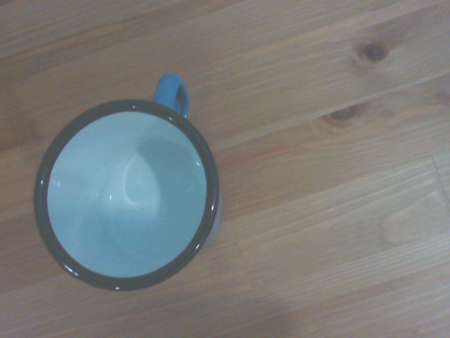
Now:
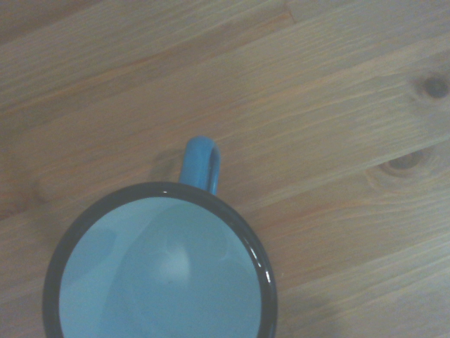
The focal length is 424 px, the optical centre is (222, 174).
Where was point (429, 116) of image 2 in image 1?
[367, 76]
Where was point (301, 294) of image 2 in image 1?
[251, 221]
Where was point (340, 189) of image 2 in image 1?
[289, 135]
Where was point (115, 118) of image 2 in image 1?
[103, 68]
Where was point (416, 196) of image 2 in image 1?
[351, 142]
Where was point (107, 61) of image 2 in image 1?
[98, 19]
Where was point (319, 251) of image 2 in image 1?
[268, 185]
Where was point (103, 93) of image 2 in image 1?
[93, 46]
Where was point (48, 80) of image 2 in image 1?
[47, 34]
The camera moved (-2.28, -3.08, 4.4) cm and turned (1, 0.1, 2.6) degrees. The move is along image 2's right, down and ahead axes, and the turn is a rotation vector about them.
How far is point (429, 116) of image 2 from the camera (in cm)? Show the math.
In image 1: (367, 76)
Lens distortion: small
With the camera's turn undone = (367, 76) rotated by (-1, -0.1, -2.6) degrees = (361, 77)
Disparity in x = 361 - 429 = -68 px
Pixels from centre = 361 - 222 = 139 px
Depth = (focal length * move right - pixels from centre * move ahead) / disparity = (424 * (-2.28) - 139 * 4.4) / (-68) = (-966.72 - 611.6) / (-68) = -1578.32 / (-68) = 23.2 cm
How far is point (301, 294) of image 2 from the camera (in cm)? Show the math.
In image 1: (251, 221)
Lens distortion: small
With the camera's turn undone = (251, 221) rotated by (-1, -0.1, -2.6) degrees = (253, 227)
Disparity in y = 227 - 294 = -67 px
Pixels from centre = 227 - 174 = 53 px
Depth = (focal length * move down - pixels from centre * move ahead) / disparity = (424 * (-3.08) - 53 * 4.4) / (-67) = (-1305.92 - 233.2) / (-67) = -1539.12 / (-67) = 23.0 cm
